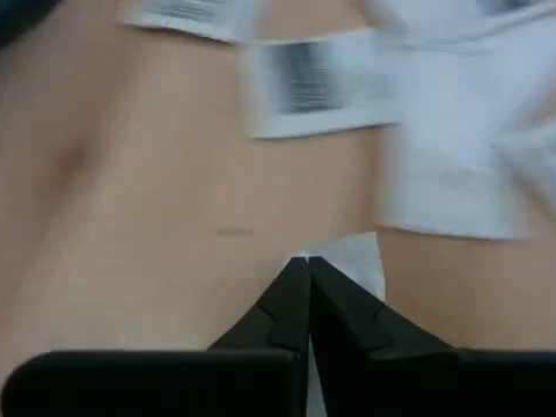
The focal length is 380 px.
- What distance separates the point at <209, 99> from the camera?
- approximately 14.0 centimetres
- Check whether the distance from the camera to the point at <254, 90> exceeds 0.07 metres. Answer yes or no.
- yes
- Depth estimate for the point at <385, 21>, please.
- approximately 15.6 centimetres
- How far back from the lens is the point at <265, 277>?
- approximately 11.1 centimetres
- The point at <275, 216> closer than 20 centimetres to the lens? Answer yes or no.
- yes
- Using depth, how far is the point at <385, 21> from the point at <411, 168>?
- approximately 7.1 centimetres
